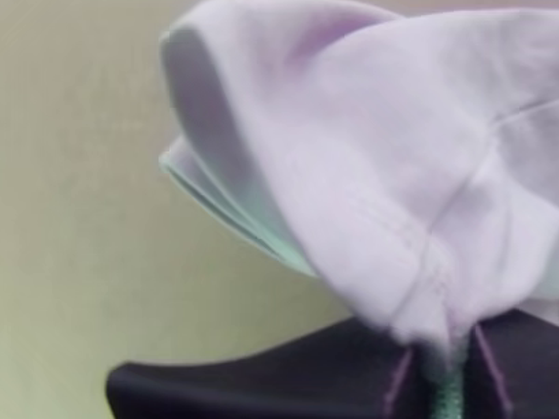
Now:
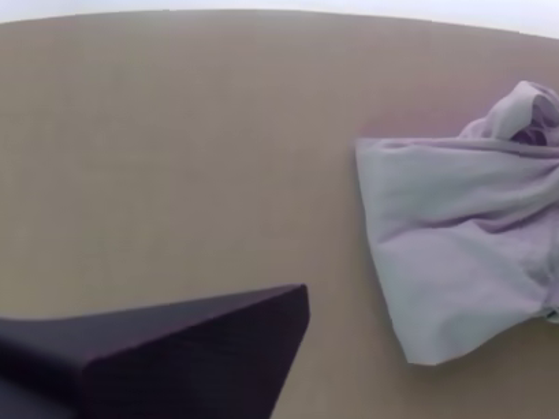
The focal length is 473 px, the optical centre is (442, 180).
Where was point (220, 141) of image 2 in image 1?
out of view
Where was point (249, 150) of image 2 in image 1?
out of view
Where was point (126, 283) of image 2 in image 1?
[147, 200]
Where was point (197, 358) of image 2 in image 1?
on the gripper
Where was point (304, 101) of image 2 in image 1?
out of view
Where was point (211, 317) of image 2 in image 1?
on the gripper
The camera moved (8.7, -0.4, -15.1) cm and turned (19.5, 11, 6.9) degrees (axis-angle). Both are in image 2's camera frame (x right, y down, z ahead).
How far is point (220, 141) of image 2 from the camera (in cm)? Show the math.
Match in image 1: out of view, so can't triangulate
Estimated depth ≈ 33.4 cm
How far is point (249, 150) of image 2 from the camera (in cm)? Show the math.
Match in image 1: out of view, so can't triangulate
Estimated depth ≈ 34.4 cm
